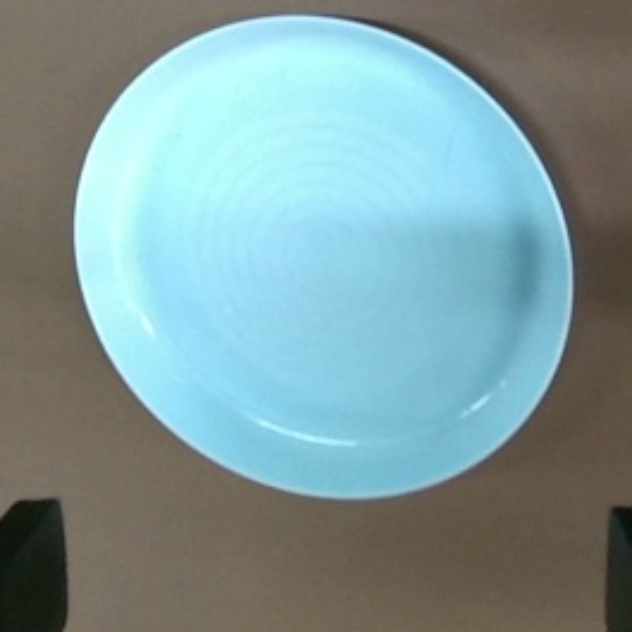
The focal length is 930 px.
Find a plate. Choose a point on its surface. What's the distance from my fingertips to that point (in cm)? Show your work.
Where the fingertips would meet: pixel (345, 530), depth ~ 16.4 cm
Plate: pixel (323, 239), depth ~ 34.3 cm
Forward = object depth - fingertip depth = 34.3 - 16.4 = 17.9 cm
Right of the fingertips ~ -2.0 cm
Down from the fingertips ~ -4.3 cm
Distance = sqrt(forward**2 + right**2 + down**2) = sqrt(17.9**2 + (-2.0)**2 + (-4.3)**2) = 18.5 cm
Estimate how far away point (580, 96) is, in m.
0.310
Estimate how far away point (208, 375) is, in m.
0.370
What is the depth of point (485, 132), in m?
0.313
